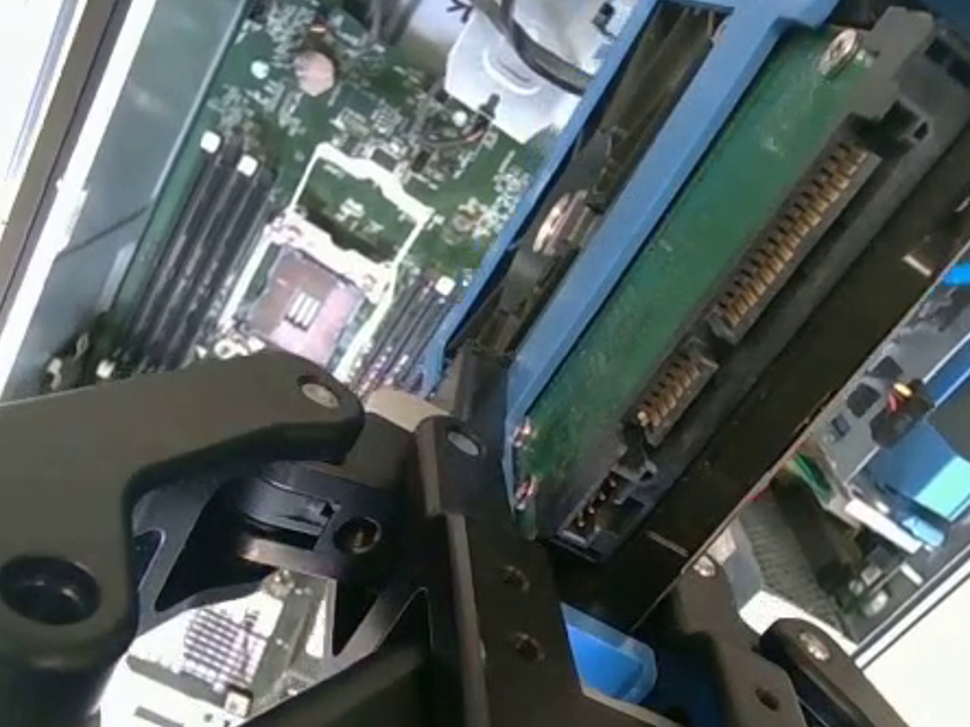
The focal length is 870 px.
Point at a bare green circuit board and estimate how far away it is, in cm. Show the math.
Position in the image: (756, 167)
Edges: (553, 496), (849, 63)
Size in the image = √((849 - 553)² + (496 - 63)²) = 525 px
Physical size ≈ 6.3 cm
Depth = focal length · physical size / size in the image = 870 · 6.3 / 525 = 10.4 cm
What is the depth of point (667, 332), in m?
0.109
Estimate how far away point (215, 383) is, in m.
0.099
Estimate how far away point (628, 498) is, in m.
0.113
